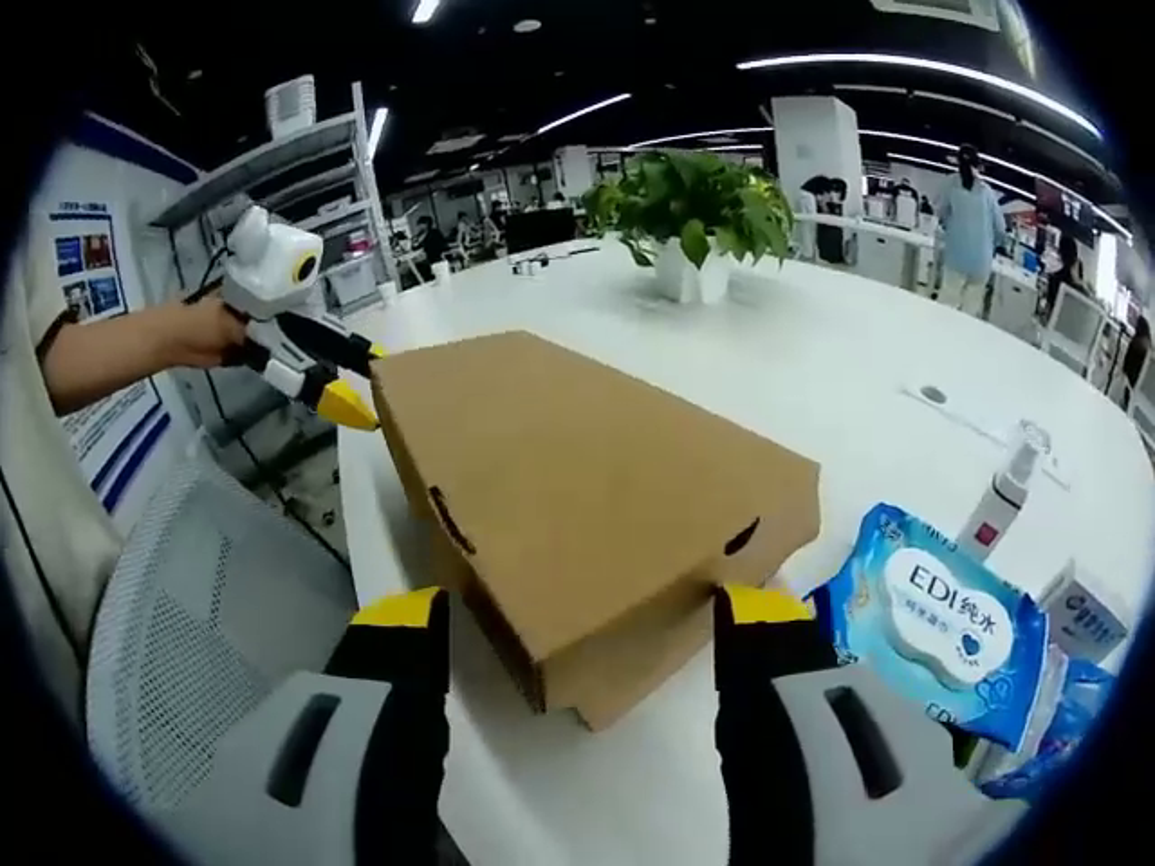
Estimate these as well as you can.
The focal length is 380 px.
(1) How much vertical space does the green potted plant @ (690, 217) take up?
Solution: ~25.2 centimeters.
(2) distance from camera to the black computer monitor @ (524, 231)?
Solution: ~281.6 centimeters.
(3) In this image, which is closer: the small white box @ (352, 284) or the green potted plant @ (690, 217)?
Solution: The green potted plant.
